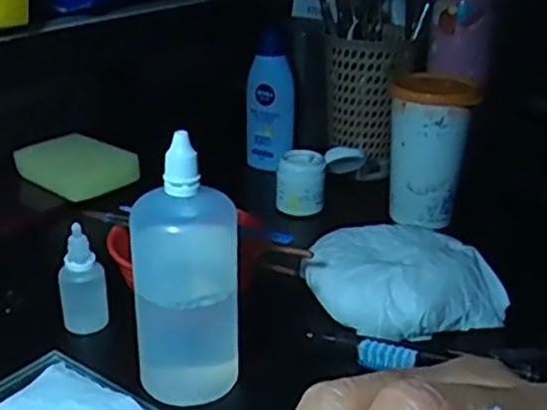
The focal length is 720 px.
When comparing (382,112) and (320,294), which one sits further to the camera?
(382,112)

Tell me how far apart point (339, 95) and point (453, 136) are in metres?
0.148

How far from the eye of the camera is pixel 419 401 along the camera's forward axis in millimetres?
158

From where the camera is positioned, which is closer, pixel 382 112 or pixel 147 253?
pixel 147 253

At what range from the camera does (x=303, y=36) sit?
743mm

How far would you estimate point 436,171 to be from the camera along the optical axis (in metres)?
0.612

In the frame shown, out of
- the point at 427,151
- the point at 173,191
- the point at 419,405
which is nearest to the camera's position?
the point at 419,405

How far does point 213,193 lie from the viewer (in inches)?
16.12

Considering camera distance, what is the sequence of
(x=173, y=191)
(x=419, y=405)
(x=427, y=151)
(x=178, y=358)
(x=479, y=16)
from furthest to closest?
1. (x=479, y=16)
2. (x=427, y=151)
3. (x=178, y=358)
4. (x=173, y=191)
5. (x=419, y=405)

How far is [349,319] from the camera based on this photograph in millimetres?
483

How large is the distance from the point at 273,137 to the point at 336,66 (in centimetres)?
9.7

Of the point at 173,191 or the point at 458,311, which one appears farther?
the point at 458,311

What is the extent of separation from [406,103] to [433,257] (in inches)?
6.05

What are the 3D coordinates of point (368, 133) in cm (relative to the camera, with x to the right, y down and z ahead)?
(9.3, -7.0, 71.4)

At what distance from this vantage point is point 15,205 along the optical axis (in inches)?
26.60

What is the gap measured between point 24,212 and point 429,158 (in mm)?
366

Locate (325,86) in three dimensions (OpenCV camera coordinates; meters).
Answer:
(0.053, -0.121, 0.735)

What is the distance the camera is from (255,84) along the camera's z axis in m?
0.722

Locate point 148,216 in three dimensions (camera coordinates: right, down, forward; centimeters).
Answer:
(-6.8, 0.6, 39.4)

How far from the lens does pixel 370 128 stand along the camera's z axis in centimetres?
71.1

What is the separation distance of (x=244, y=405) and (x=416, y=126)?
28.1cm

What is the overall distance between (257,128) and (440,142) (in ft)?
0.705

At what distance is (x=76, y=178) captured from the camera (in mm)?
687
